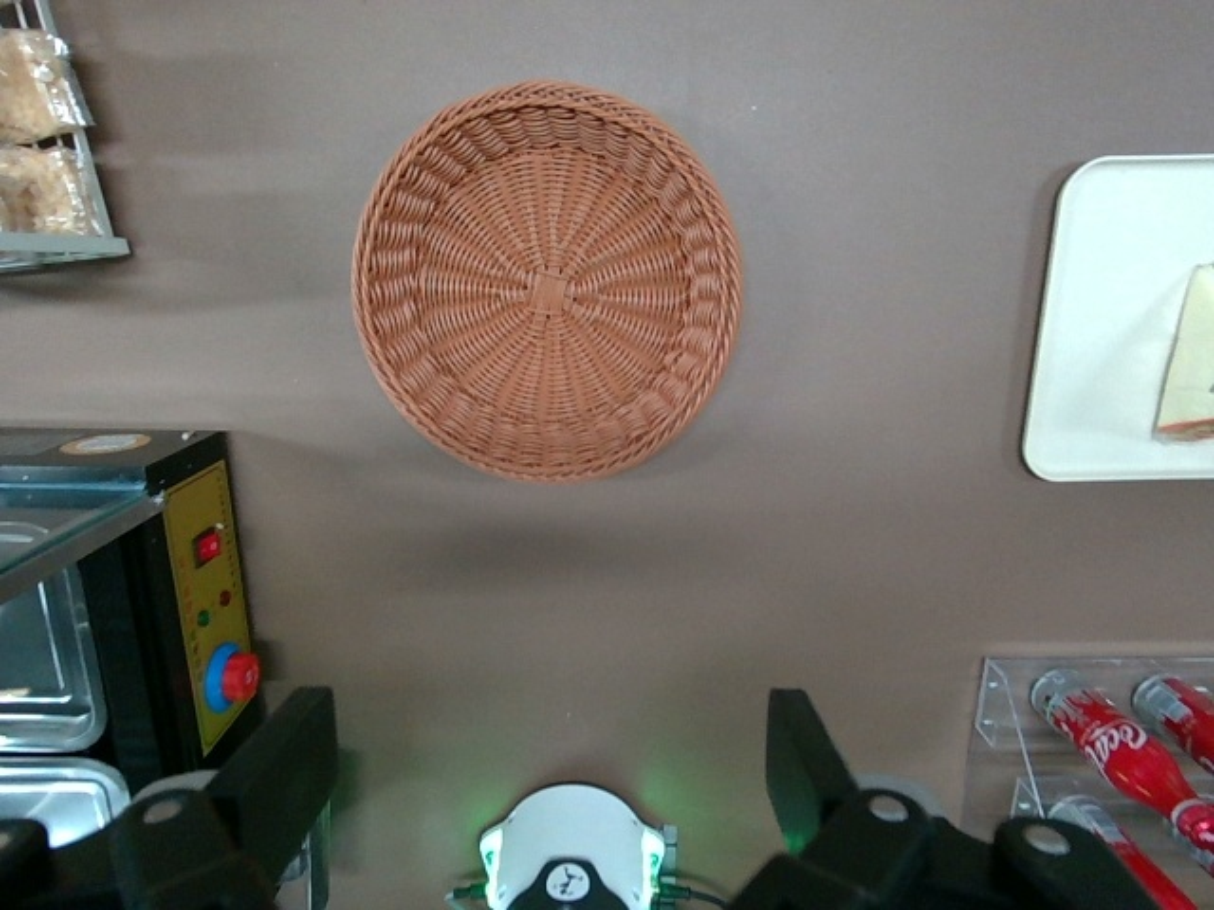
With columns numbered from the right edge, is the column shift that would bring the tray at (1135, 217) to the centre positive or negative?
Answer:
positive
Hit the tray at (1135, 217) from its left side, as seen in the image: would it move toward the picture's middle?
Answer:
no
